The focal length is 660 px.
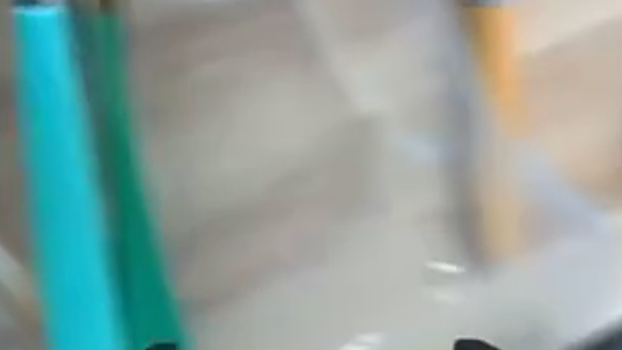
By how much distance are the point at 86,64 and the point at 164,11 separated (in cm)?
2.7

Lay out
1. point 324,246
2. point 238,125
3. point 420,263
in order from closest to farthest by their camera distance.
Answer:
point 238,125 < point 324,246 < point 420,263

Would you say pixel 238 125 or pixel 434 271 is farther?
pixel 434 271

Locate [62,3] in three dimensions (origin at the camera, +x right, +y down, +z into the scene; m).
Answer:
(-0.055, -0.037, 0.146)

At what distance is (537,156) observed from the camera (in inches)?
9.61

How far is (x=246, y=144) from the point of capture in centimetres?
19.3

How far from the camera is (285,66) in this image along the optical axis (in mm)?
191

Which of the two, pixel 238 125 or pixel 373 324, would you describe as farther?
pixel 373 324

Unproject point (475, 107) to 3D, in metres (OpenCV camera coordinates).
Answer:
(0.053, -0.021, 0.225)

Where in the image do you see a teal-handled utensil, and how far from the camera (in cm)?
(68, 203), 15.3 cm

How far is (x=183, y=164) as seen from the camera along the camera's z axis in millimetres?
187

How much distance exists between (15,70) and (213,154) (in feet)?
0.187

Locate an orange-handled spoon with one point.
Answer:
(496, 58)

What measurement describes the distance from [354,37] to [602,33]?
3.73 inches

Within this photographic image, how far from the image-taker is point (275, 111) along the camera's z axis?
0.194 m

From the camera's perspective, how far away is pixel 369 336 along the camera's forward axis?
0.240m

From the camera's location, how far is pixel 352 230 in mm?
220

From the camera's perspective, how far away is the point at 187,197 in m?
0.190
